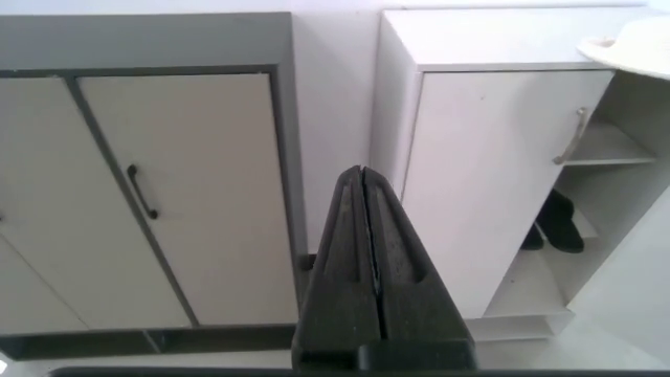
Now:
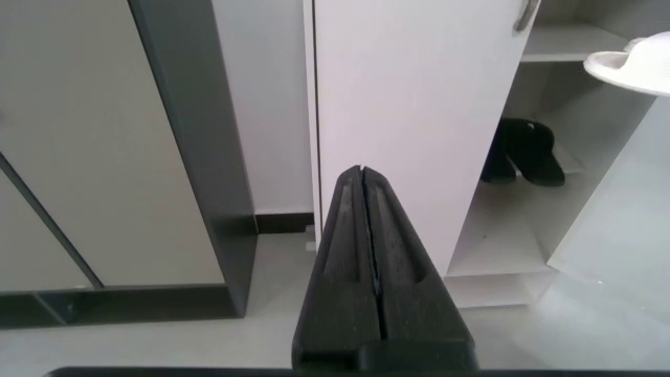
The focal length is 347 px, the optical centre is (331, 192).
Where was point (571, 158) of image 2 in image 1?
[589, 225]
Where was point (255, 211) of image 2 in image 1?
[310, 250]
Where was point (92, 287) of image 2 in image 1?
[191, 326]
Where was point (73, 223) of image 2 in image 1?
[194, 283]
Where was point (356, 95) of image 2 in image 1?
[437, 203]
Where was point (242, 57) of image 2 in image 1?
[319, 136]
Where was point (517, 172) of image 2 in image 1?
[543, 236]
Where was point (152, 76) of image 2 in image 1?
[289, 194]
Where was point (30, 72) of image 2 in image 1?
[200, 191]
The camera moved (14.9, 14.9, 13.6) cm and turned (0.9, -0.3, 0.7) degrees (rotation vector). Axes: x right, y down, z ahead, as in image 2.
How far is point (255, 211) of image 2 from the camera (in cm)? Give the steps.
In image 1: (310, 250)
Lens distortion: small
With the camera's turn undone = (310, 250) rotated by (-0.9, 0.3, -0.7) degrees = (313, 256)
Shift in x = 313 − 255 = 58 px
Pixels from centre = 313 − 331 = -18 px
Depth = (focal length × move right − pixels from centre × move ahead) / shift = (347 × 14.9 − (-18) × 13.6) / 58 = (5170.3 − (-244.8)) / 58 = 5415.1 / 58 = 93.4 cm
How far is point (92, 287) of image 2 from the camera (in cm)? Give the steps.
In image 1: (191, 326)
Lens distortion: small
With the camera's turn undone = (191, 326) rotated by (-0.9, 0.3, -0.7) degrees = (194, 334)
Shift in x = 194 − 92 = 102 px
Pixels from centre = 194 − 331 = -137 px
Depth = (focal length × move right − pixels from centre × move ahead) / shift = (347 × 14.9 − (-137) × 13.6) / 102 = (5170.3 − (-1863.2)) / 102 = 7033.5 / 102 = 69.0 cm
